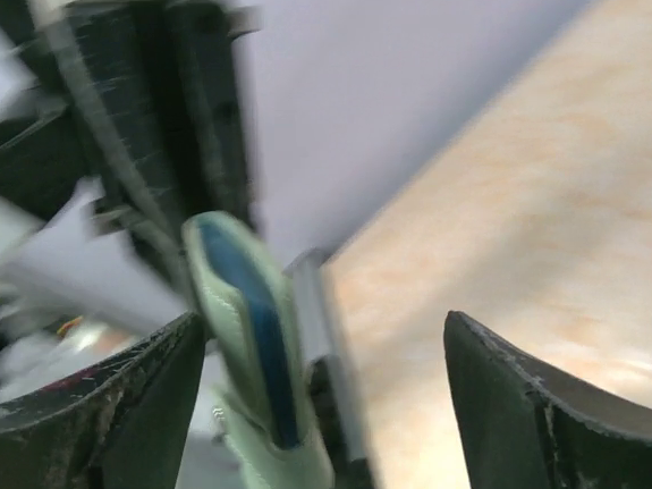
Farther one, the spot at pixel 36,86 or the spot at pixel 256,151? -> the spot at pixel 256,151
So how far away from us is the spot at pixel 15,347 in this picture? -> 428 millimetres
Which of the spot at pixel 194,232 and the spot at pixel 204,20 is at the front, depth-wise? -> the spot at pixel 194,232
